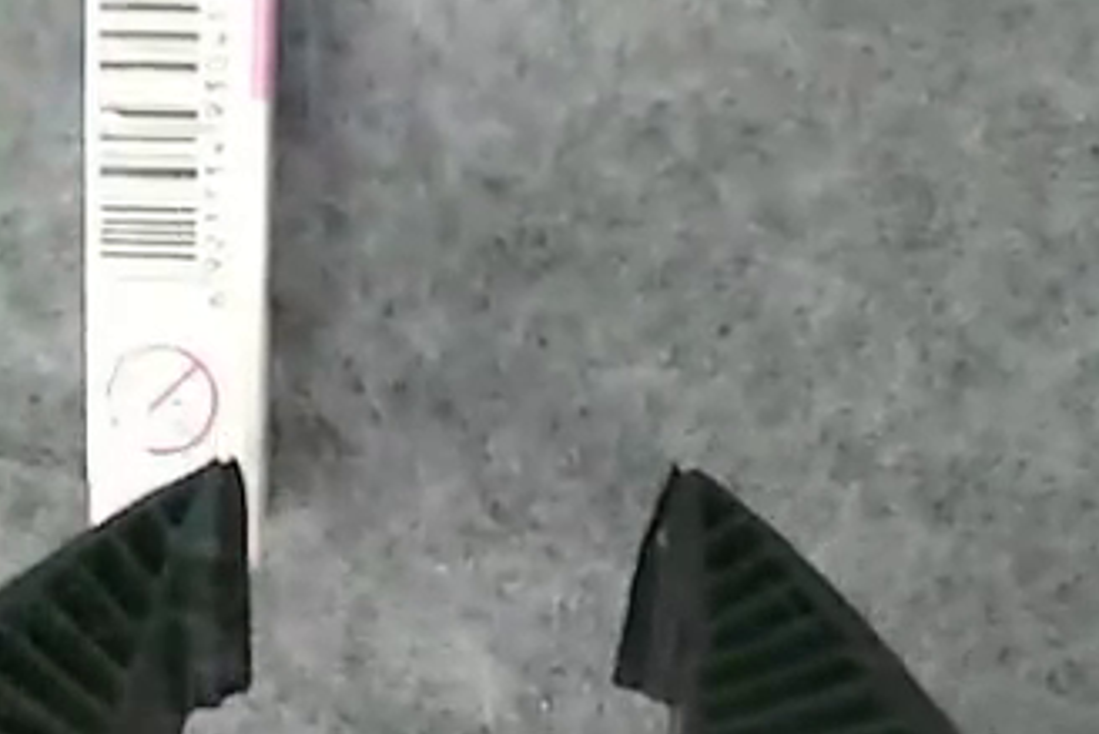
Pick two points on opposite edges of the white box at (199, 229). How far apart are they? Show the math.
Real size ≈ 1.7 cm
Opposite edges: (85, 229), (269, 229)
Apparent size = 269 - 85 = 184 px
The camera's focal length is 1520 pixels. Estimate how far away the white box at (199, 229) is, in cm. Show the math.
Distance from the camera = focal length · real size / apparent size = 1520 · 1.7 / 184 = 14.0 cm
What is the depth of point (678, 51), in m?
0.15
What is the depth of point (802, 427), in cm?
15.3
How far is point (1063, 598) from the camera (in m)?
0.15
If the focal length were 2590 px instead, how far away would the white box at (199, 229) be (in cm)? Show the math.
Distance from the camera = focal length · real size / apparent size = 2590 · 1.7 / 184 = 23.9 cm
